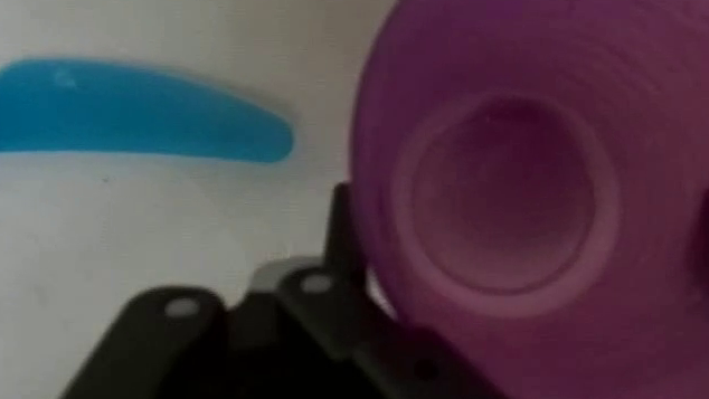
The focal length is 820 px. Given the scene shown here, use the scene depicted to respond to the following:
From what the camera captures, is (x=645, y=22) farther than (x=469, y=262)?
No

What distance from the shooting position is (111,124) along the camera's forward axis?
0.205 meters

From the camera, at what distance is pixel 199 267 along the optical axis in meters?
0.217

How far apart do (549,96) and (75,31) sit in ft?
0.379

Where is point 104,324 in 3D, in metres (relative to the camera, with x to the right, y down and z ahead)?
(-0.066, 0.033, 0.223)

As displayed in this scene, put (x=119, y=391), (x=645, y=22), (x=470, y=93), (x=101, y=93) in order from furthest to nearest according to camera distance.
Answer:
1. (x=101, y=93)
2. (x=470, y=93)
3. (x=645, y=22)
4. (x=119, y=391)

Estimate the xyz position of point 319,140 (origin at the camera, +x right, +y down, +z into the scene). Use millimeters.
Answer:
(-9, -15, 207)

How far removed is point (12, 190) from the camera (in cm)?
21.3

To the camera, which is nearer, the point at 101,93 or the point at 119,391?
the point at 119,391

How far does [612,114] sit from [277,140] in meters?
0.081

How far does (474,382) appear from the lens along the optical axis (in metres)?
0.093

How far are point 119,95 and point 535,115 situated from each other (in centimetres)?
10.1

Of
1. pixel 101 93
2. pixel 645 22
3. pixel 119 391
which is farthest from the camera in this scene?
pixel 101 93

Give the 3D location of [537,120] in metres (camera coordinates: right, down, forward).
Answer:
(0.040, -0.017, 0.177)

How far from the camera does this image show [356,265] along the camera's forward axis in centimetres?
13.1

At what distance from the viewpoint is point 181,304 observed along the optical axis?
11.5 centimetres

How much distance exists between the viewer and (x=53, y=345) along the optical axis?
225 millimetres

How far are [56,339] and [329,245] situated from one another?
12.0 cm

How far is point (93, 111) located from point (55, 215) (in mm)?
30

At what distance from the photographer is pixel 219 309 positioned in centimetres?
11.6

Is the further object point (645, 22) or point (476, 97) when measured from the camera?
point (476, 97)

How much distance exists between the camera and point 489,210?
0.185m
